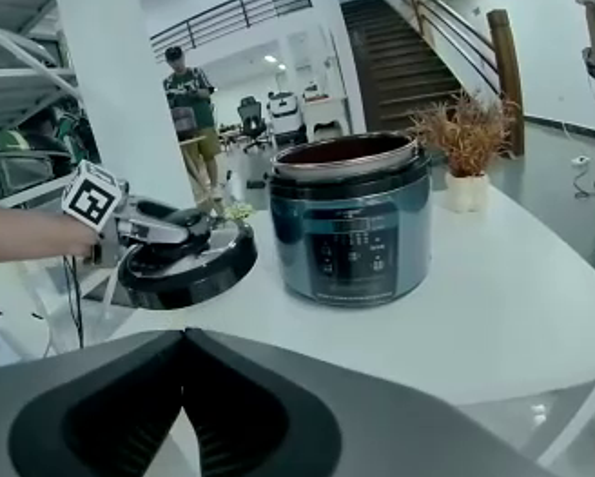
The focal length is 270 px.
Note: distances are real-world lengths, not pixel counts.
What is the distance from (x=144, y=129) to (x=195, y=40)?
6523 millimetres

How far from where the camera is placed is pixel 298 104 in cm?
564.1

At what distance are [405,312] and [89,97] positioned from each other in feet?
3.57

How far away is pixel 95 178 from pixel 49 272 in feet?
2.59

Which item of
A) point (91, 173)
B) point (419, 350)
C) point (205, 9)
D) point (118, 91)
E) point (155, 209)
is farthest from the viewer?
point (205, 9)

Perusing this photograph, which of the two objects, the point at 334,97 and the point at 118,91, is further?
the point at 334,97

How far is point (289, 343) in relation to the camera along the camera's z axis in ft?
1.29

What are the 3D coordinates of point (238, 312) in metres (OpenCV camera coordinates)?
(-0.093, 0.127, 0.457)

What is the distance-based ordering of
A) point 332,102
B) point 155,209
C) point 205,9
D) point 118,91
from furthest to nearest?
1. point 205,9
2. point 332,102
3. point 118,91
4. point 155,209

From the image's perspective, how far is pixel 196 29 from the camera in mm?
5191

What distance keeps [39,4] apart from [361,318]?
5.400ft

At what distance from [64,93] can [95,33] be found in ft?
1.47

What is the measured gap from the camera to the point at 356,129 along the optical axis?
2622mm

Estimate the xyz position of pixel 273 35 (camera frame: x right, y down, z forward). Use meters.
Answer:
(-0.240, -4.597, 5.413)

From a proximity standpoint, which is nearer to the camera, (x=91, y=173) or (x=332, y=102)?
(x=91, y=173)

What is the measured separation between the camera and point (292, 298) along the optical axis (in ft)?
1.57

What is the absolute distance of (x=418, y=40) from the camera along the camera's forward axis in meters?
3.71

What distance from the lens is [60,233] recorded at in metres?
0.30

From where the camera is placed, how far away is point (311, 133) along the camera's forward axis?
275.0cm

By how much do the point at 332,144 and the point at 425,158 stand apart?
186 millimetres

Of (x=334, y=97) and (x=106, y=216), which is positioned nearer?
(x=106, y=216)

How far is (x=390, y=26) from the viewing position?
4148 millimetres

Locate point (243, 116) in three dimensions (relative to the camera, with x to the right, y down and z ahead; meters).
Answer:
(-0.990, -2.508, 5.301)
